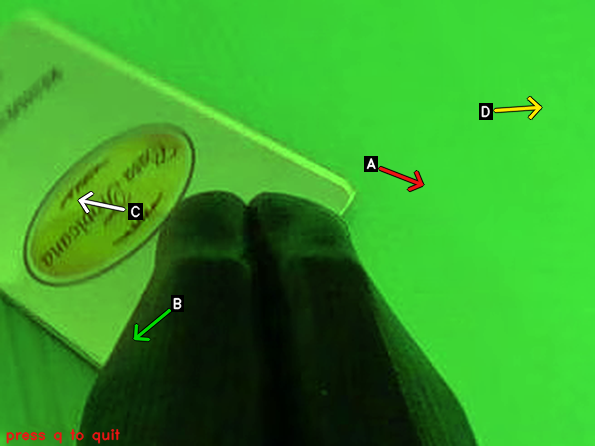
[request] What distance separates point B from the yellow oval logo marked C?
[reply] 5.7 cm.
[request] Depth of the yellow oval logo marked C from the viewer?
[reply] 12.6 cm.
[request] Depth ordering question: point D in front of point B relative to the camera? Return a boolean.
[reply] False
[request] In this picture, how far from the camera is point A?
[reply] 13.6 cm.
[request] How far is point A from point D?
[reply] 3.1 cm.
